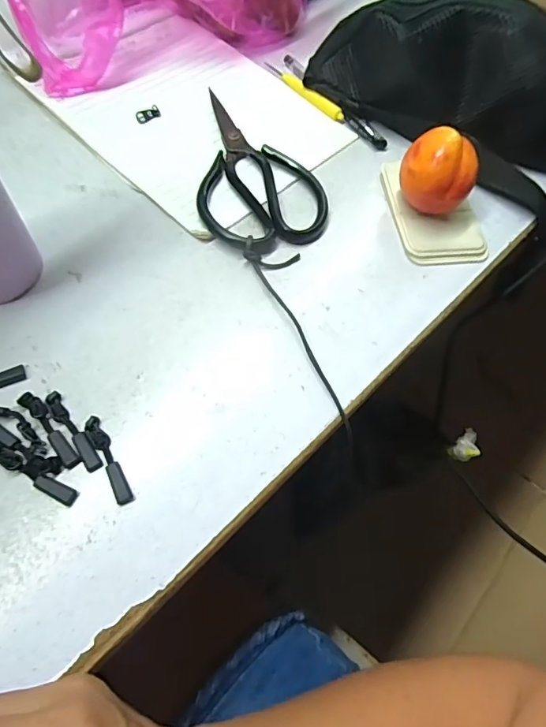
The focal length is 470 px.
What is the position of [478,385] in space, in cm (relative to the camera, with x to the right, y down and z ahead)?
(50.2, 5.5, 114.6)

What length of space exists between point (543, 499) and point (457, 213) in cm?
96.0

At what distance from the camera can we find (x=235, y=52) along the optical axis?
0.47 meters

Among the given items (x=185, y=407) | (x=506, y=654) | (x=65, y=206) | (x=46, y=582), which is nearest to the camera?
(x=46, y=582)

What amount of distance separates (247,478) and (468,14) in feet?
1.32

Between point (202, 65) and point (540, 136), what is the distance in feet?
1.03

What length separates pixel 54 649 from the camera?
9.11 inches

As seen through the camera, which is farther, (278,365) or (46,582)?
(278,365)

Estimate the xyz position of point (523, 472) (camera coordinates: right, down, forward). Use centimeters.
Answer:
(59.6, 26.0, 111.7)

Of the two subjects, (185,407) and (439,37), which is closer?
(185,407)

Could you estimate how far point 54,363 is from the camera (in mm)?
304

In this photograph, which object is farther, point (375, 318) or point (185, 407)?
point (375, 318)

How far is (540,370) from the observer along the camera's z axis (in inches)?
49.00

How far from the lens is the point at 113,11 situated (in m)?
0.41

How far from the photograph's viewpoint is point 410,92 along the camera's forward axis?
40.6cm

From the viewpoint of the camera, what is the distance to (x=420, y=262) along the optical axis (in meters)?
0.37

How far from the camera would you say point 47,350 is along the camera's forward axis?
12.13 inches

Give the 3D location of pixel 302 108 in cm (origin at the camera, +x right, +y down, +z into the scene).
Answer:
(2.7, -23.6, 43.4)

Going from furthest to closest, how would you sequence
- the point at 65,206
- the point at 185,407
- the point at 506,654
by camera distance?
the point at 506,654, the point at 65,206, the point at 185,407

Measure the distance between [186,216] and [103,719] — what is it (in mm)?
310

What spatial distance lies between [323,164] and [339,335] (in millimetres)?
173

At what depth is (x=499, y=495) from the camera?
106.4cm

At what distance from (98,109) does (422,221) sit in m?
0.30
